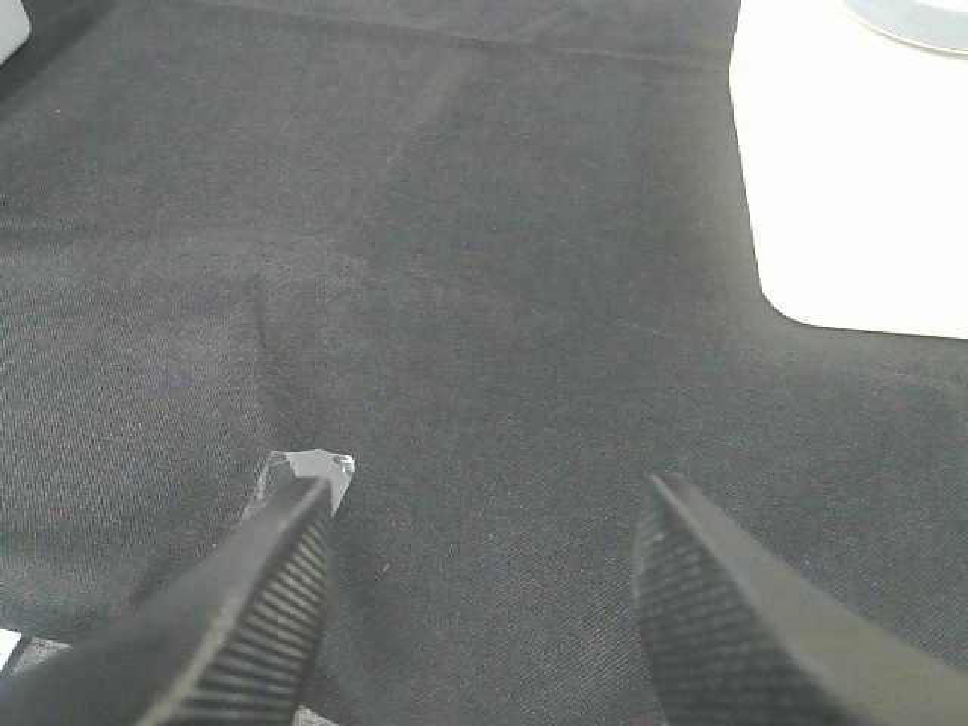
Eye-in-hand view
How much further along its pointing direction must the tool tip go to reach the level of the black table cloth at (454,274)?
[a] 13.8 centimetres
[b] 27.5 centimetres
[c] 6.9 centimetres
b

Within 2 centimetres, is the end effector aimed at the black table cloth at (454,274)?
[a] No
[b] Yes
a

